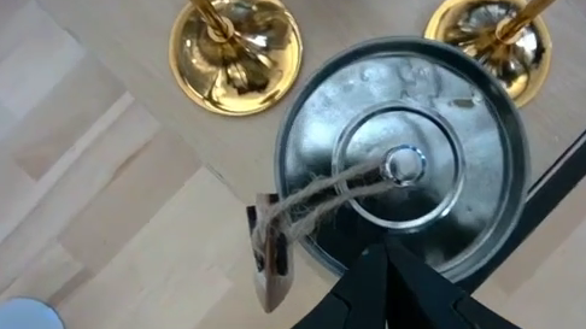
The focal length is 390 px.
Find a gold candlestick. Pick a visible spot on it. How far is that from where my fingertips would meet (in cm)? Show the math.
Where the fingertips would meet: at (382, 261), depth ≈ 11.0 cm
Gold candlestick: at (236, 40), depth ≈ 18.3 cm
Forward = object depth − fingertip depth = 18.3 − 11.0 = 7.3 cm
Right of the fingertips ≈ -6.2 cm
Down from the fingertips ≈ -9.1 cm
Distance = √(forward² + right² + down²) = √(7.3² + (-6.2)² + (-9.1)²) = 13.2 cm
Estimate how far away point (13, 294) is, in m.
0.342
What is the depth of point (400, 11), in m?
0.204
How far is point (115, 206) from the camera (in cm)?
34.4
